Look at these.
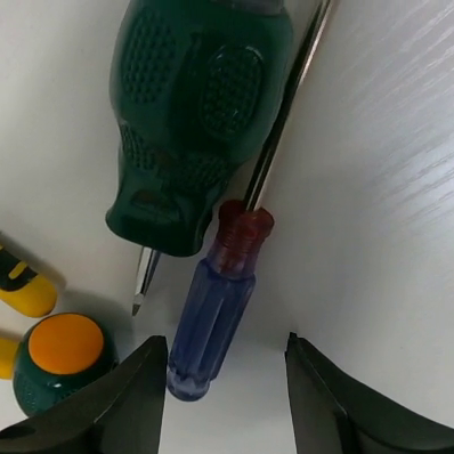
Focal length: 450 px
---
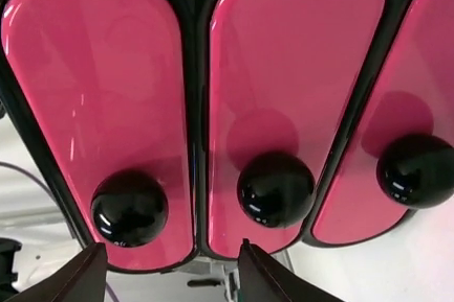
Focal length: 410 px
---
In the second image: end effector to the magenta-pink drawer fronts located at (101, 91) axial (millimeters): 26
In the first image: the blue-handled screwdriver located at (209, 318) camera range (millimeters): 131
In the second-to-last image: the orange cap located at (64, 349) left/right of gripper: left
